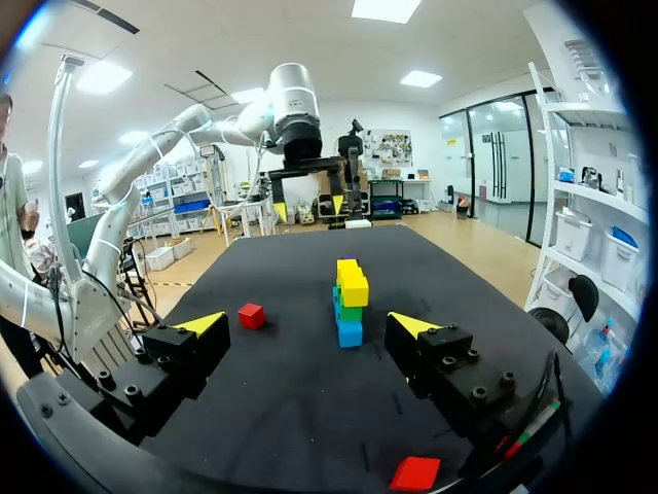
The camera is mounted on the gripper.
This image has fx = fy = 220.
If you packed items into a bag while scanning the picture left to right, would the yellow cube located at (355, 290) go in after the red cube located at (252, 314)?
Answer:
yes
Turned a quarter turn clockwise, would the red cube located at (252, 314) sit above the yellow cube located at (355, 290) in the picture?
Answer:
yes
